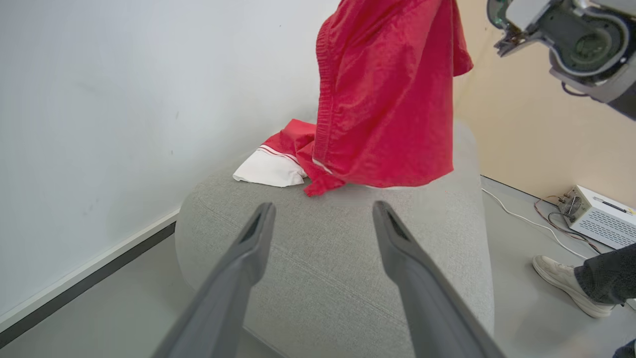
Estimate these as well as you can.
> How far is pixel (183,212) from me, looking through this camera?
About 0.426 m.
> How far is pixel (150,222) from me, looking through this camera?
About 0.641 m.
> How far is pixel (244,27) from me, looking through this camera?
About 0.630 m.
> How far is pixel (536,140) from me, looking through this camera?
About 1.319 m.
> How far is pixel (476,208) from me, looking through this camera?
About 0.506 m.
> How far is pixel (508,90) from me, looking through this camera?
About 1.299 m.
